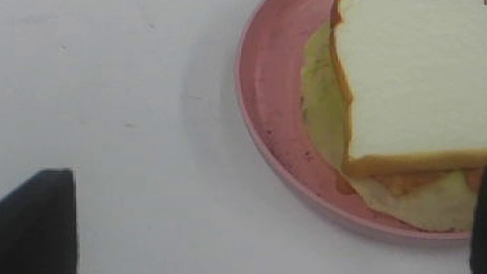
- How far in front of the tool tip does the sandwich @ column 434, row 91 sit along the gripper's axis, ignoring sideways offset?
[A] 23.1 cm
[B] 15.6 cm
- A
- left shift needed to align gripper with the sandwich @ column 434, row 91?
[A] Yes
[B] No
- B
